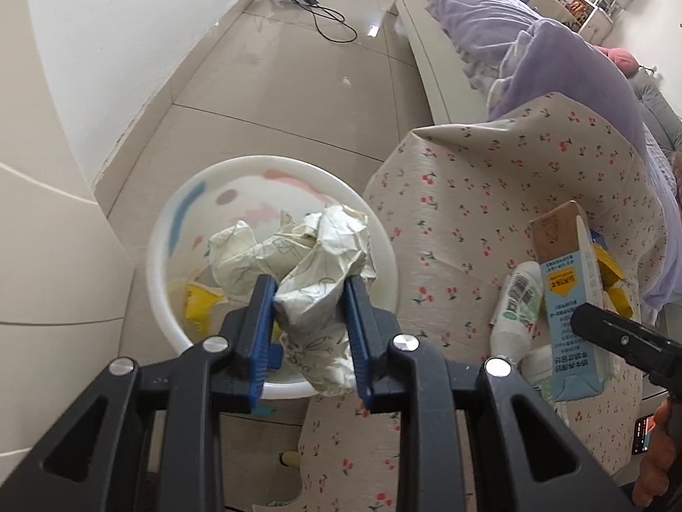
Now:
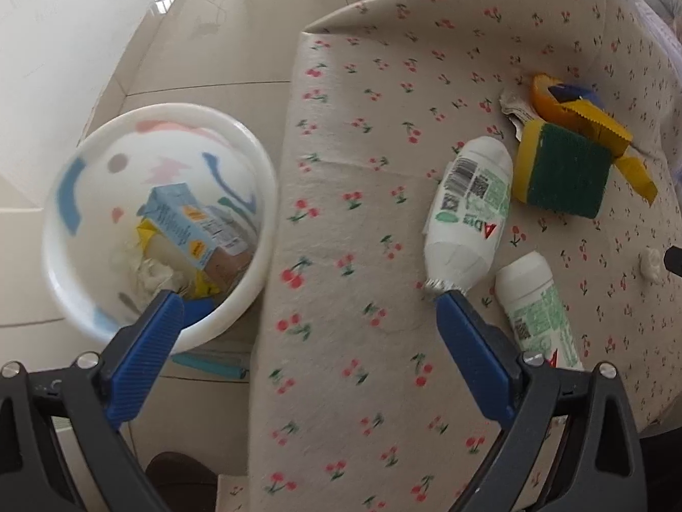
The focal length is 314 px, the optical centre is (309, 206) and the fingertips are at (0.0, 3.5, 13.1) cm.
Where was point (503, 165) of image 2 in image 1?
[541, 284]
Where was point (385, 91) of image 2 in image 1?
[471, 209]
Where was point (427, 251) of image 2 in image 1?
[494, 336]
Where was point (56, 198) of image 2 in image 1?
[173, 216]
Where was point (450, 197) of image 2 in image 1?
[512, 302]
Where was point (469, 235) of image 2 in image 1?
[521, 329]
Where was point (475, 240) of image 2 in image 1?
[524, 333]
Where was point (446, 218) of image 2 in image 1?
[509, 316]
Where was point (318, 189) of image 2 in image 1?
[433, 281]
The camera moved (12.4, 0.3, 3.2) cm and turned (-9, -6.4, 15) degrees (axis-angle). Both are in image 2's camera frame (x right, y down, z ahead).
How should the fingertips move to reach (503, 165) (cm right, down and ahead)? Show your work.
In image 1: (541, 284)
Lens distortion: too large to triangulate
Estimated depth ~ 17.4 cm
Right of the camera ~ 12.6 cm
Down from the camera ~ -2.7 cm
Offset = (right, down, depth) - fingertips = (12.6, -2.7, 17.4) - (0.0, 3.5, 13.1) = (12.6, -6.2, 4.3) cm
If I closed now, would that point be between the fingertips? no
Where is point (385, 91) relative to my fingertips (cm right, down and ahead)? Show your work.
In image 1: (471, 209)
Lens distortion: too large to triangulate
Estimated depth ~ 22.8 cm
Right of the camera ~ 5.9 cm
Down from the camera ~ -8.9 cm
Offset = (right, down, depth) - fingertips = (5.9, -8.9, 22.8) - (0.0, 3.5, 13.1) = (5.9, -12.4, 9.7) cm
If I closed now, would that point be between the fingertips? no
